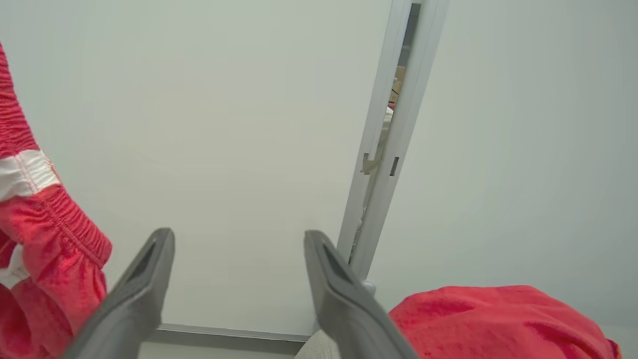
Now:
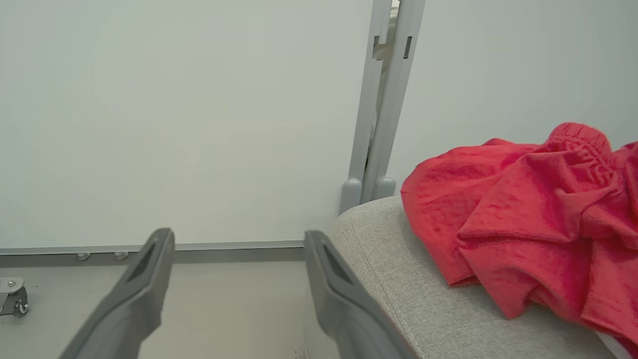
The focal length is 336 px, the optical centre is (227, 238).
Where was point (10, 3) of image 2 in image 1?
[16, 70]
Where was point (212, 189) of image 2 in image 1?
[192, 271]
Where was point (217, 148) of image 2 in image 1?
[203, 232]
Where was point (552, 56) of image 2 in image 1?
[529, 189]
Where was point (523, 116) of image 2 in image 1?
[499, 240]
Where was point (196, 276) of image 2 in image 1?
[164, 355]
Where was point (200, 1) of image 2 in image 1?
[203, 99]
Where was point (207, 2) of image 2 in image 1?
[210, 100]
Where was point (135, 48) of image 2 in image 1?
[134, 130]
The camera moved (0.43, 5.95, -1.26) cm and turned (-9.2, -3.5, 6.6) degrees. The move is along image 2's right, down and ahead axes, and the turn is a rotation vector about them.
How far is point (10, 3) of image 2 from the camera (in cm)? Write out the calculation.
In image 1: (16, 70)
Lens distortion: too large to triangulate
Depth: about 50.1 cm
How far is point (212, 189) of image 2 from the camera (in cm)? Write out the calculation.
In image 1: (192, 271)
Lens distortion: small
With the camera's turn undone = (192, 271) rotated by (9.2, 3.5, -6.6) degrees = (214, 220)
Parallax in y = 220 - 189 = 31 px
Pixels from centre = 220 - 238 = -18 px
Depth = (focal length * move down - pixels from centre * move ahead) / parallax = (336 * 5.95 - (-18) * (-1.26)) / 31 = (1999.2 - 22.68) / 31 = 1976.52 / 31 = 63.8 cm
